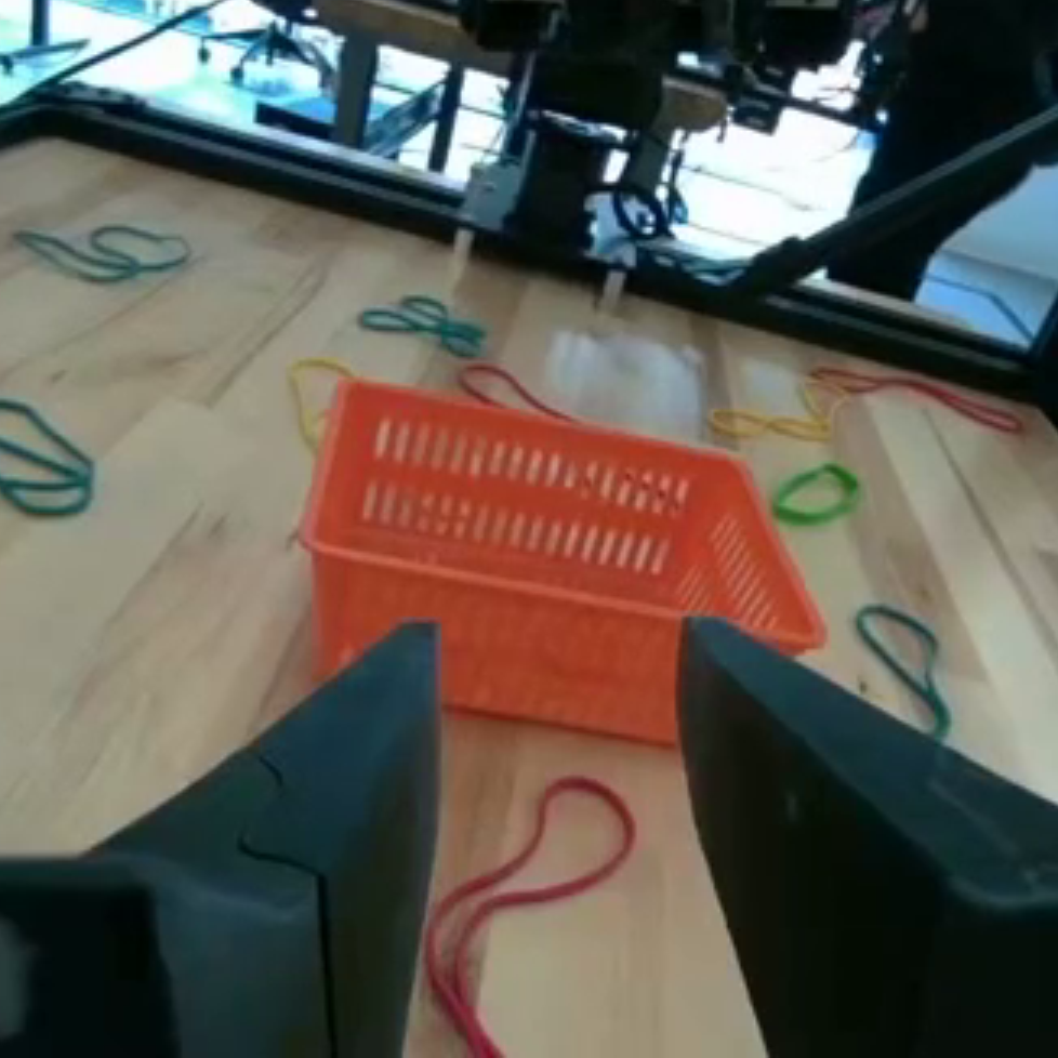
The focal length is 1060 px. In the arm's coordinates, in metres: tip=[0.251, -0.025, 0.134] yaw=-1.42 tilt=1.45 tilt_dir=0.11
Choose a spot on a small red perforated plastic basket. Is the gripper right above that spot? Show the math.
Small red perforated plastic basket: at (527, 527)
Where the gripper would land: below the image
Error right in the image ~ 0.042 m
Error up in the image ~ 0.258 m
Image right, in the arm's axes = (cos(yaw), sin(yaw)) = (cos(-1.42), sin(-1.42)) = (0.150, -0.989)
Image up, in the arm's axes = (-sin(yaw), cos(yaw)) = (0.989, 0.150)
Move = error right * image right + error up * image up = 0.042 * (0.150, -0.989) + 0.258 * (0.989, 0.150) = (0.261, -0.003) m
New position = tip + move = (0.251, -0.025) + (0.261, -0.003) = (0.512, -0.028) m
Length of the move = sqrt(0.261**2 + (-0.003)**2) = 0.261 m
Lined up (within 0.02 m)? 0.261 >= 0.02, so no
